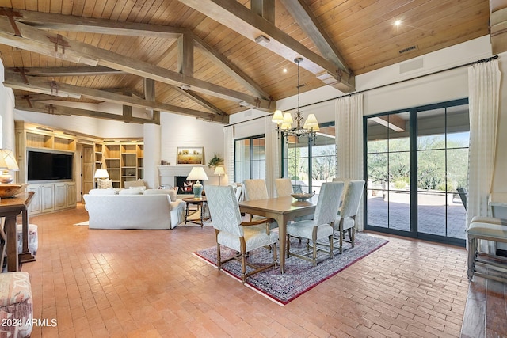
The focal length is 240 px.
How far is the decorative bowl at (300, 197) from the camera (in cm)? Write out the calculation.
Edges: (291, 195), (313, 194)
Physical size ≈ 35.4 cm
Apparent size = √((313 - 291)² + (195 - 194)²) = 22 px
Depth = focal length × physical size / apparent size = 240 × 35.4 / 22 = 386.2 cm
